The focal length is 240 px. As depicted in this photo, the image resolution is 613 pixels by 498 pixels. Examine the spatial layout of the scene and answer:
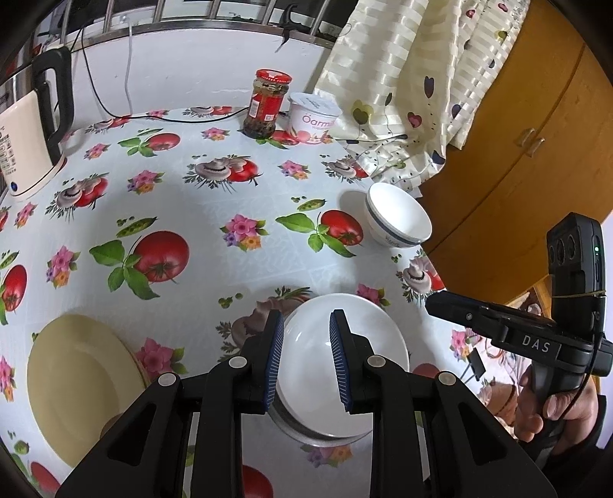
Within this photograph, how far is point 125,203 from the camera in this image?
24.1cm

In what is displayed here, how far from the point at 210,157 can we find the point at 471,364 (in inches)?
21.02

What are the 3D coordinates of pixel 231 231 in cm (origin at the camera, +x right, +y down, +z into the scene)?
(-8.8, -3.2, 27.4)

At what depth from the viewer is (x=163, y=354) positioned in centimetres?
17.4

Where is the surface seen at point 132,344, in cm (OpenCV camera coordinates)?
(-16.1, 8.2, 16.5)

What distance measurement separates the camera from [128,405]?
11.4 cm

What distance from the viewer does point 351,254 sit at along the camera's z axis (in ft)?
1.03

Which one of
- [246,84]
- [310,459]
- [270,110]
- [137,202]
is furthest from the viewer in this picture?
[246,84]

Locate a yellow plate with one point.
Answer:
(82, 387)

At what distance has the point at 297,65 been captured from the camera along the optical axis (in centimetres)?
50.6

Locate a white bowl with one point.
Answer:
(309,370)

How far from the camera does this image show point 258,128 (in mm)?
391

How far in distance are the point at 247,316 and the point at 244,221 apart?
12.3 centimetres

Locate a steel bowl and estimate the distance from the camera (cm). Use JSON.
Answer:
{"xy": [297, 425], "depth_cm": 13.3}

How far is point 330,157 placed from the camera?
0.46 meters

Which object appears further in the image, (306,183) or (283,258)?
(306,183)

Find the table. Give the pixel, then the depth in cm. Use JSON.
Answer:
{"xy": [214, 215], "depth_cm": 27.9}

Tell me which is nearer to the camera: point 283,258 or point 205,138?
point 283,258

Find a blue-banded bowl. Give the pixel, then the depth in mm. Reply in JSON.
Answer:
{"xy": [398, 217], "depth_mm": 355}

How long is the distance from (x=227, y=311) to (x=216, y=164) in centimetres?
23.8

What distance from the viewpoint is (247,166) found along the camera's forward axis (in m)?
0.35

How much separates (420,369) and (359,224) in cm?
22.9
